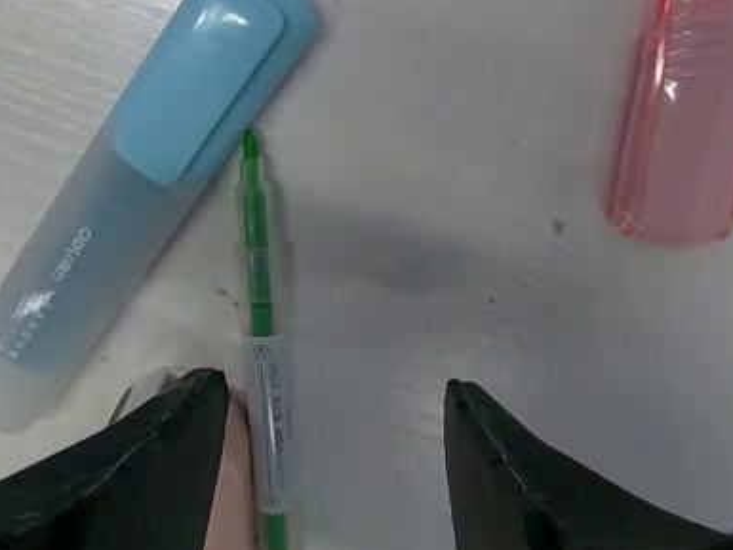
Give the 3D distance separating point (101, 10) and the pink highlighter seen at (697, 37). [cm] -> It's about 11.9 cm.
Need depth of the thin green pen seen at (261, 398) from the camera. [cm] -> It's 17.7 cm away.
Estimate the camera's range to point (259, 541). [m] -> The depth is 0.188 m.
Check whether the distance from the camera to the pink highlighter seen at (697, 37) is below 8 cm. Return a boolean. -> False
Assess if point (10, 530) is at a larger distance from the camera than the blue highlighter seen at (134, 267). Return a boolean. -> False
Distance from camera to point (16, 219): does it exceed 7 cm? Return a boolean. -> True
